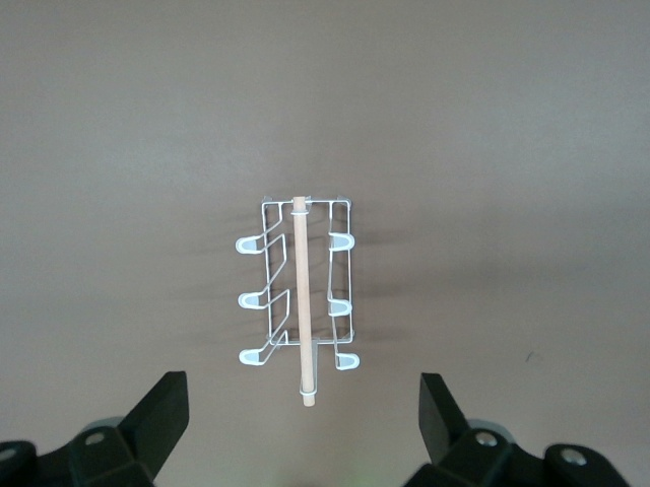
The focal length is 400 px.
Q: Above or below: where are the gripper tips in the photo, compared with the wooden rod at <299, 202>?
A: below
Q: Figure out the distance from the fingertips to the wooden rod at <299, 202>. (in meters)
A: 0.288 m
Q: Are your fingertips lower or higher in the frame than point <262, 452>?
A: higher
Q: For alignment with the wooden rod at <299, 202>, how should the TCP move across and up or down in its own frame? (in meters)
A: 0.022 m left, 0.088 m up
